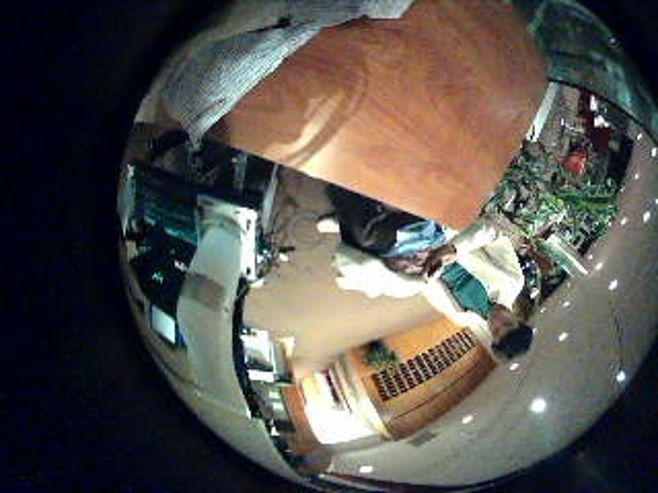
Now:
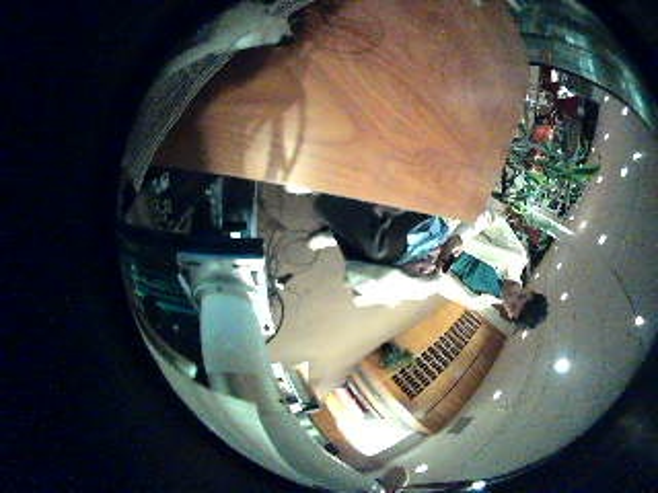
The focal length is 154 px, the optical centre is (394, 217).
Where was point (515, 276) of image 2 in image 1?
[506, 301]
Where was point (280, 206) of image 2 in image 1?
[297, 187]
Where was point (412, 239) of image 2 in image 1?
[401, 236]
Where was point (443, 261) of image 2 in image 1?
[429, 266]
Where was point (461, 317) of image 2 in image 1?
[455, 334]
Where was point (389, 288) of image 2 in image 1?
[371, 277]
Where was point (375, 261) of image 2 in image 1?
[362, 248]
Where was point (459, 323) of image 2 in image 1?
[452, 339]
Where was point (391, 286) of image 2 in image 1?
[373, 276]
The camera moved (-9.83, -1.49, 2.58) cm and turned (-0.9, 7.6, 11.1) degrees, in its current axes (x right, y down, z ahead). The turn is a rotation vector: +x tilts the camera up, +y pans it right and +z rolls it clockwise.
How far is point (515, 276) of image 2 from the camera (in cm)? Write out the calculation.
Same point in image 1: (506, 301)
Lens distortion: too large to triangulate
Depth by eye ≈ 66.3 cm
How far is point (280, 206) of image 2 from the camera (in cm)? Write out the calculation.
Same point in image 1: (297, 187)
Lens distortion: too large to triangulate
Depth by eye ≈ 71.8 cm
